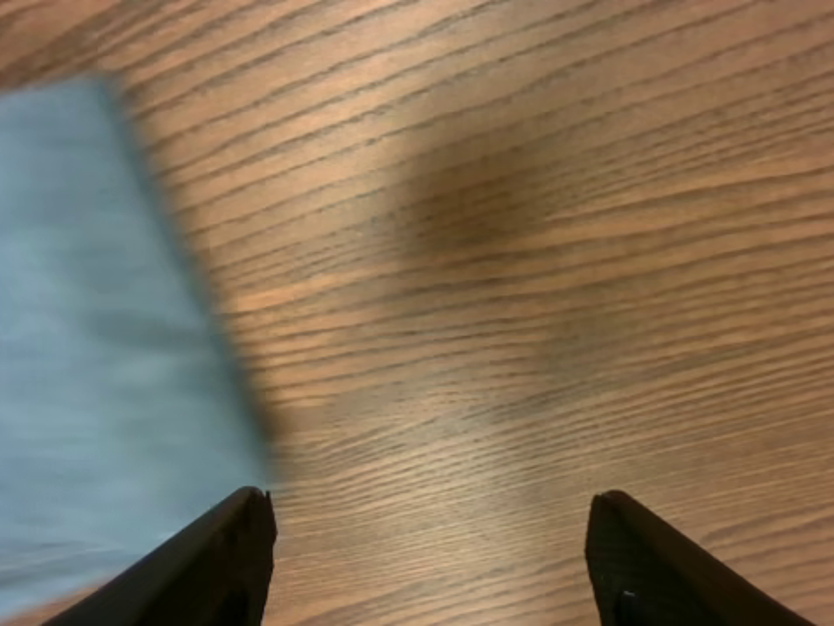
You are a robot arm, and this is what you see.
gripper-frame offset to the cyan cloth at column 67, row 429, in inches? left: 6.5 in, down: 3.3 in, forward: 5.4 in
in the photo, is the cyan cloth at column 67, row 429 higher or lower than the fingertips higher
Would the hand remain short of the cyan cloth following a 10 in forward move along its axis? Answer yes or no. no
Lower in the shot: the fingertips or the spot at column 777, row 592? the spot at column 777, row 592
